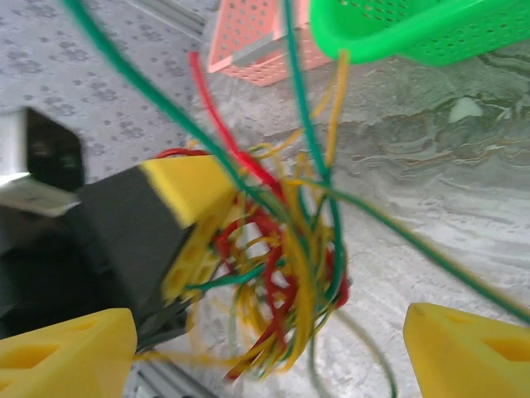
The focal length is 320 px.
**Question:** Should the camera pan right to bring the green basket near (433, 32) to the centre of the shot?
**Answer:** Yes.

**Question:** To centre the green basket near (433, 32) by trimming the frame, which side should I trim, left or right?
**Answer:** Left.

